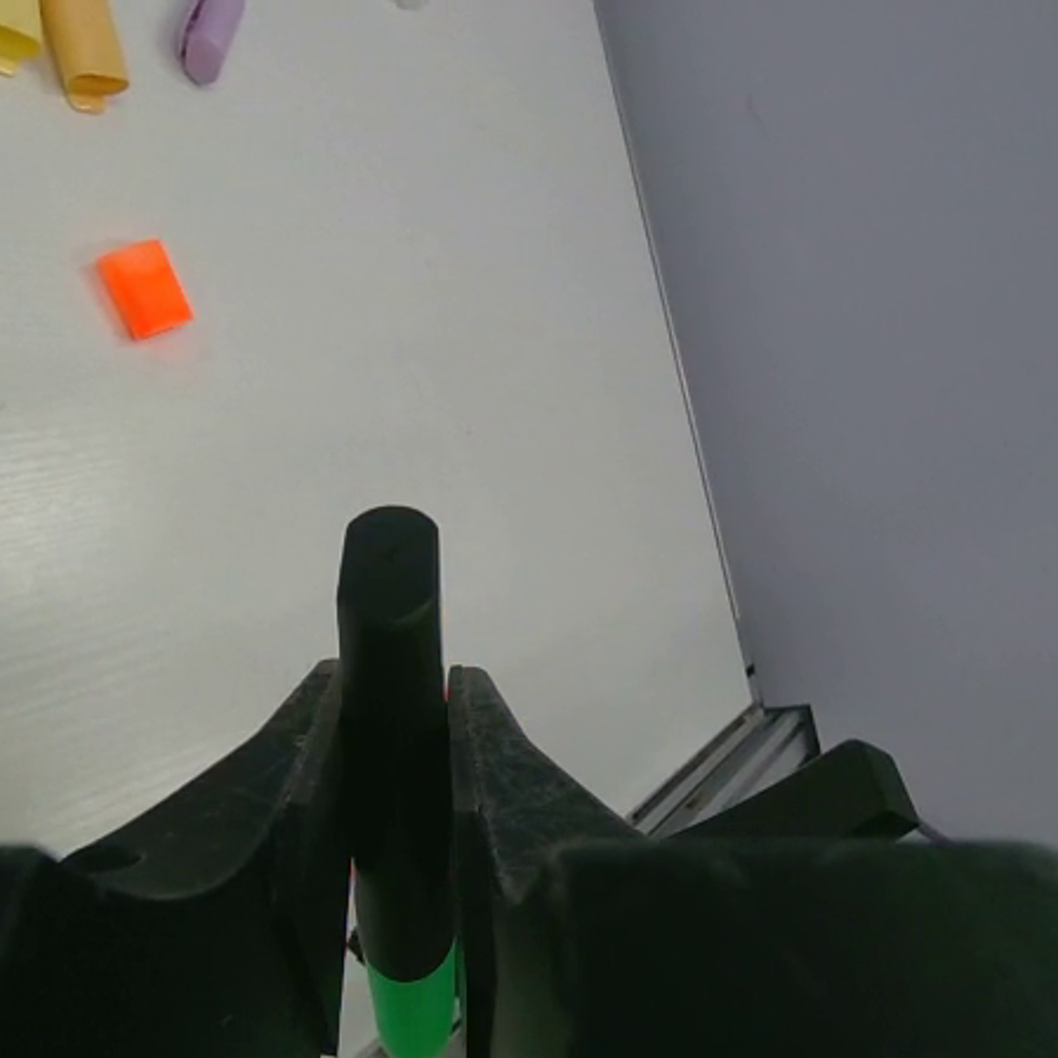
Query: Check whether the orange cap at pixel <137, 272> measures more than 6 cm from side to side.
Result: no
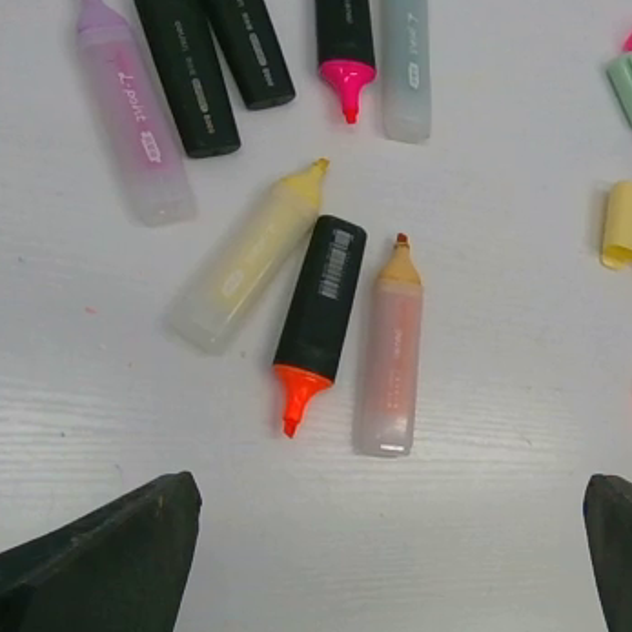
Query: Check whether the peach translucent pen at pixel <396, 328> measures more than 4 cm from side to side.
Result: no
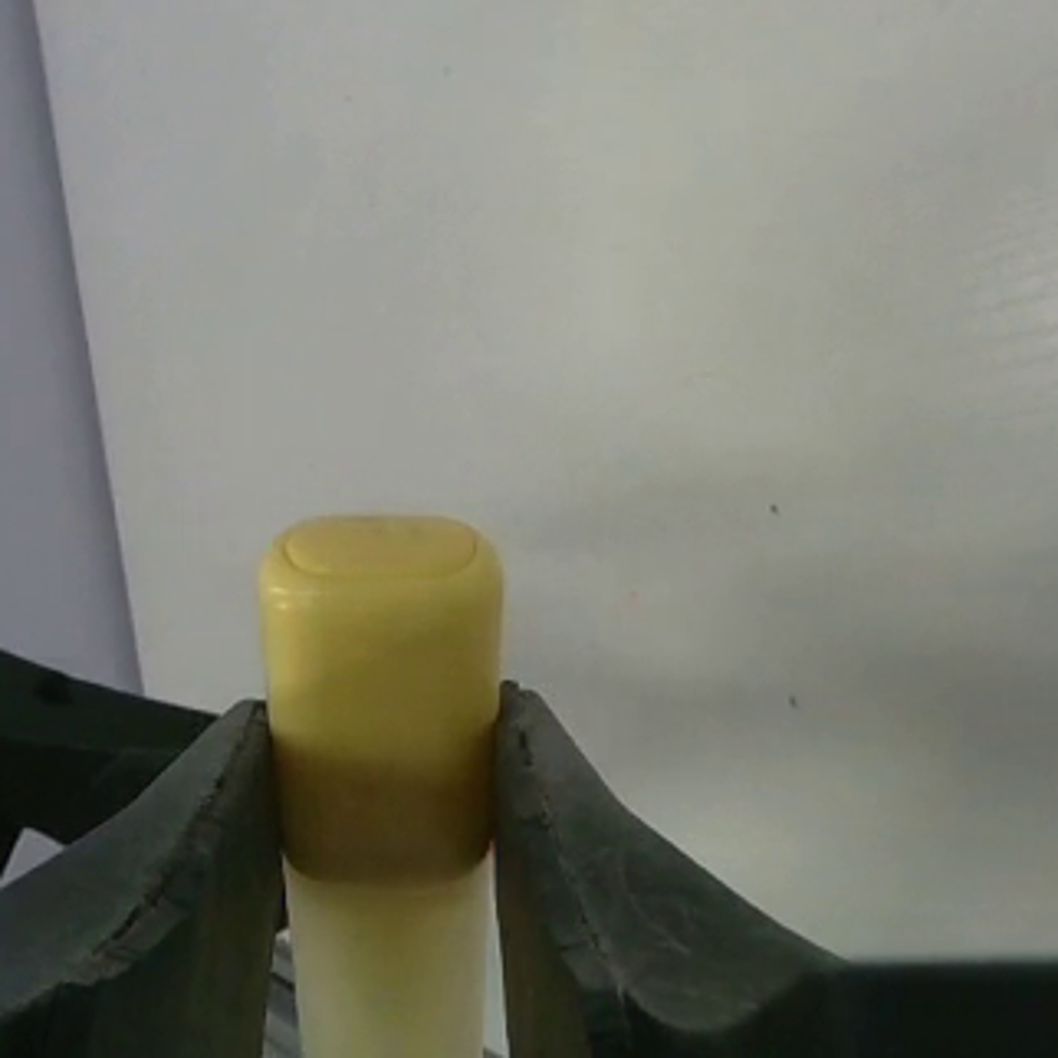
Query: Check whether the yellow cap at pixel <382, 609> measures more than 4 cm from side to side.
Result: no
